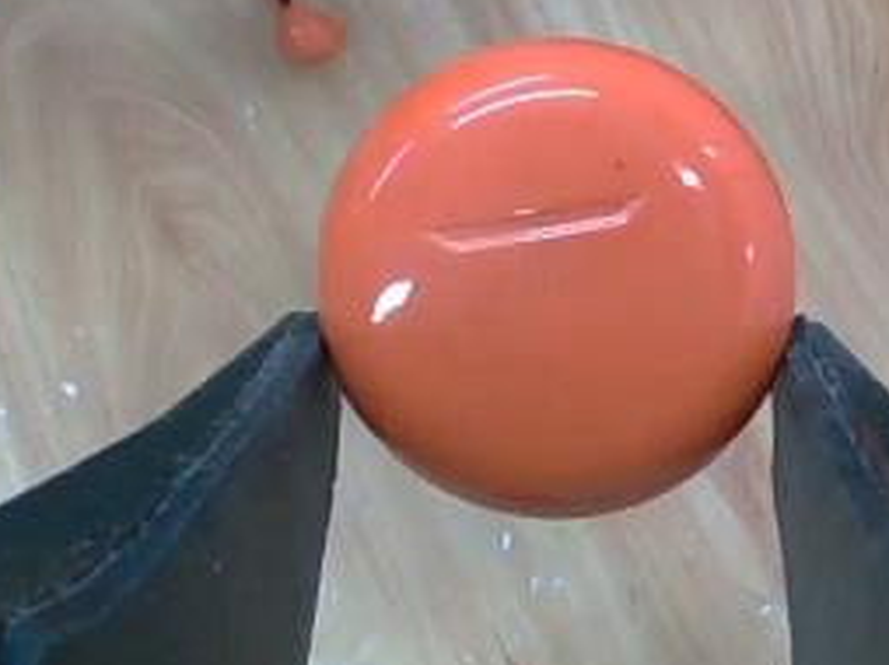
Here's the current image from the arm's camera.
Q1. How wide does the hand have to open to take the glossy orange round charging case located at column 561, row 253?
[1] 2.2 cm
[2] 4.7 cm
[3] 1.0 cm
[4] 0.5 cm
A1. 2

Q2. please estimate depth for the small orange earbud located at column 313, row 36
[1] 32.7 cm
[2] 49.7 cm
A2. 1

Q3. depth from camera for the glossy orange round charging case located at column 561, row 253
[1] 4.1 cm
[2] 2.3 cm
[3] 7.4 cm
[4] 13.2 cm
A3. 4

